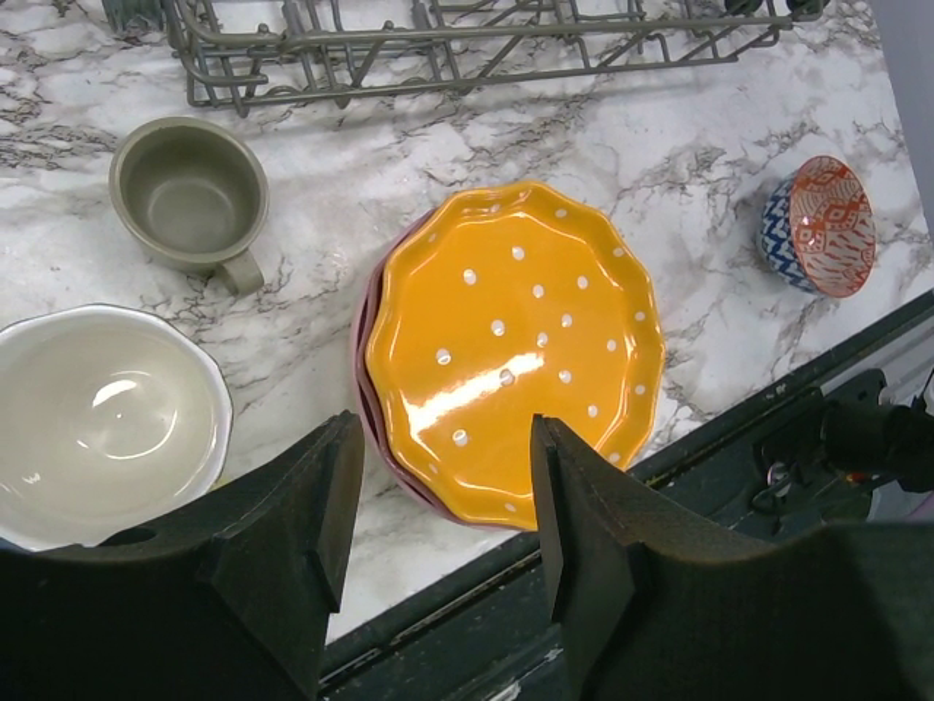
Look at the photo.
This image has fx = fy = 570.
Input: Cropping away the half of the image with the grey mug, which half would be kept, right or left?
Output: right
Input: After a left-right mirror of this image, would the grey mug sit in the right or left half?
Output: right
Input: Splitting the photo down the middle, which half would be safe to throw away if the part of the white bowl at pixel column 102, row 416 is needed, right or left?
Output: right
